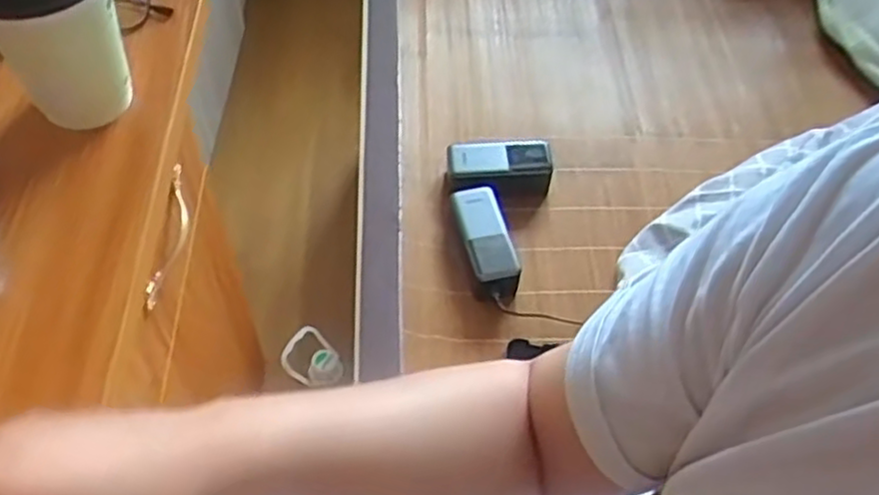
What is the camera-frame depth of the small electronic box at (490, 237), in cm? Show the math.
Edges: (470, 188), (510, 302)
Actual size across the line of sight ≈ 14.4 cm
Size in pixels = √((510 - 470)² + (302 - 188)²) = 121 px
Focal length ≈ 740 px
Depth = focal length · actual size / size in pixels = 740 · 14.4 / 121 = 88.1 cm
